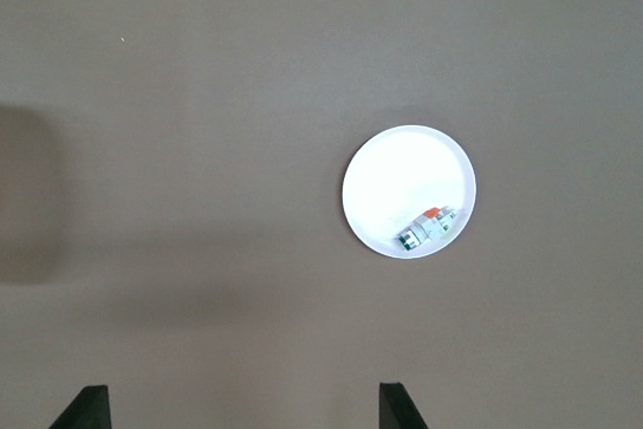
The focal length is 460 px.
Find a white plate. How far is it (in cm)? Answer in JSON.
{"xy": [409, 170], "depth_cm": 63.8}
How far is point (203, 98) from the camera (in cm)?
63.1
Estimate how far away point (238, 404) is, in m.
0.703
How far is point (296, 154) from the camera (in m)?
0.641
